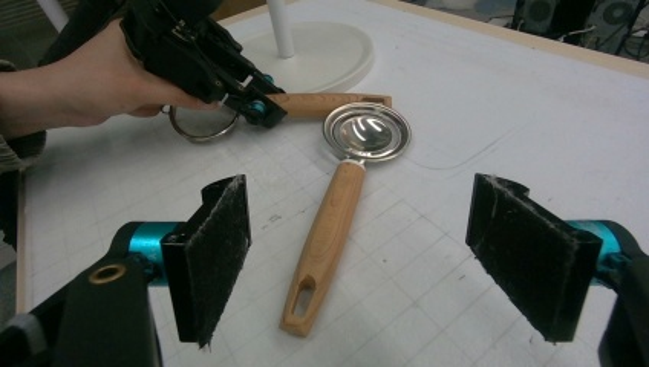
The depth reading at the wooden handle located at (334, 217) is 8.1 in.
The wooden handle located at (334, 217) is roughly 0.8 in across.
